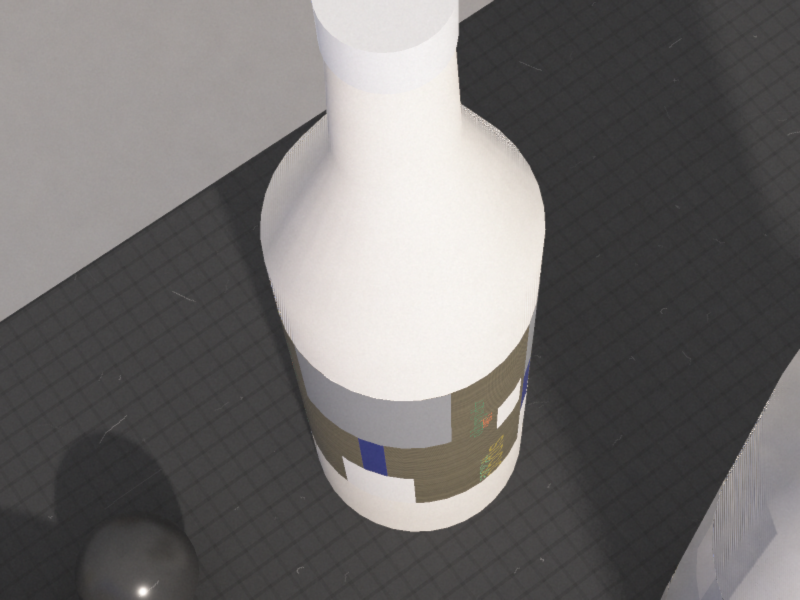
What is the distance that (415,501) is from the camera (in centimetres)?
56.5

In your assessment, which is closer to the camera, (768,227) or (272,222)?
(272,222)

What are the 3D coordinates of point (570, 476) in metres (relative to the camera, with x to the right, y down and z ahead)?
(0.062, 0.064, 0.610)

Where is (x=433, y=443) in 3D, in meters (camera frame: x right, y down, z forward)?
(0.010, 0.043, 0.505)

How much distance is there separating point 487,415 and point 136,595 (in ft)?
0.47

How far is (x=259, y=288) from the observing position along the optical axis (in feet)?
2.10

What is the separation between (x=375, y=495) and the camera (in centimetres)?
56.8

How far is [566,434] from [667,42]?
0.17 m

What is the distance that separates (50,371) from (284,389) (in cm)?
8.9

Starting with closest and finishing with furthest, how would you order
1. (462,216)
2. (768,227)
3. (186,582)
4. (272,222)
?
(462,216), (272,222), (186,582), (768,227)

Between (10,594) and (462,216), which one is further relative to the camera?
(10,594)

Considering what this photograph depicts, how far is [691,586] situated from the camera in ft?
1.58

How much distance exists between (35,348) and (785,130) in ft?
1.00

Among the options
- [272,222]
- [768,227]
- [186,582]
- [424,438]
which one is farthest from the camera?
[768,227]

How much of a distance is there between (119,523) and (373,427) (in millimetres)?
123

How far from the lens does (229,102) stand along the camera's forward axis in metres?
1.37

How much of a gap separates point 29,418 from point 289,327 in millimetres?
200

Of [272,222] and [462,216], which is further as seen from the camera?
[272,222]

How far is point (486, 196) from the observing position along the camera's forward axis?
0.41 meters

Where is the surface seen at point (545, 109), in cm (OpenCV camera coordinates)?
(5.8, -7.6, 66.6)

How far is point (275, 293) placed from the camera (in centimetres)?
45.0

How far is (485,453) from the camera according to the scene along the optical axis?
540 mm

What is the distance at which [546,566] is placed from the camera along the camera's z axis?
59.8 cm
